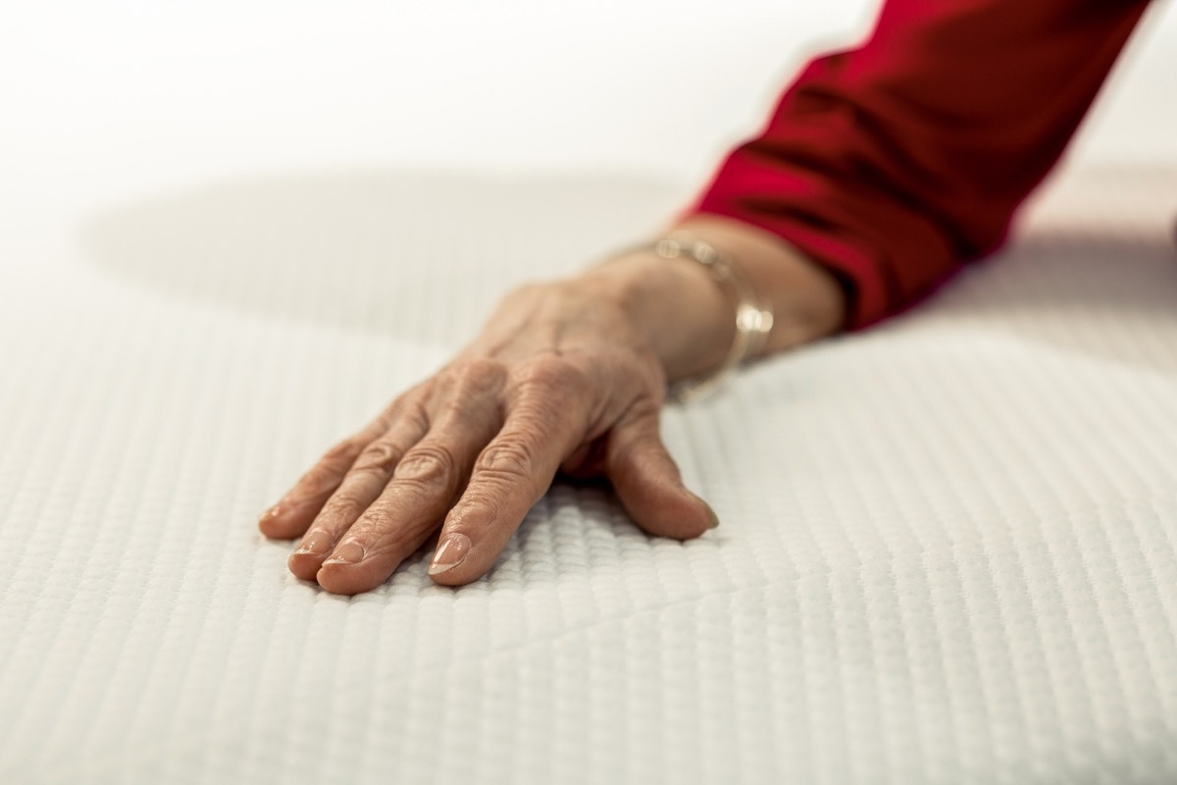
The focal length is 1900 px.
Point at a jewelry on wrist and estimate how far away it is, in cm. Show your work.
Location: (741, 299)
Endpoints: (701, 240), (732, 372)
Apparent size = sqrt((732 - 701)**2 + (372 - 240)**2) = 136 px
Actual size ~ 5.0 cm
Depth = focal length * actual size / apparent size = 1900 * 5.0 / 136 = 69.9 cm
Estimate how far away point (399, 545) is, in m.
0.54
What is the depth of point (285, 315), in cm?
72.8
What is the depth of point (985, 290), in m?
0.77
